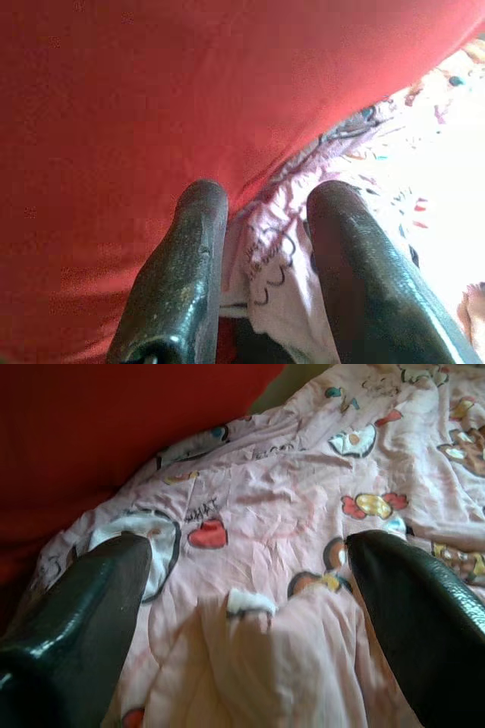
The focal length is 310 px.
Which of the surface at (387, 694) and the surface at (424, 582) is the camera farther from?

The surface at (387, 694) is further away.

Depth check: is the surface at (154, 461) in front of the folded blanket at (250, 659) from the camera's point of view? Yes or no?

no

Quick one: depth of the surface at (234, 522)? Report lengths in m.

Around 0.491 m.

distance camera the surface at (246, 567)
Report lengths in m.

Somewhere near 0.428 m.

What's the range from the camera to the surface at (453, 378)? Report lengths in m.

0.897 m or so.

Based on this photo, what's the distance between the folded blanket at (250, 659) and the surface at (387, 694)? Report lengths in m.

approx 0.122 m

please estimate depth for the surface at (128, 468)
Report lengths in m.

0.588 m from the camera.

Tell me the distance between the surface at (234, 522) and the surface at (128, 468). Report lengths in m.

approx 0.256 m

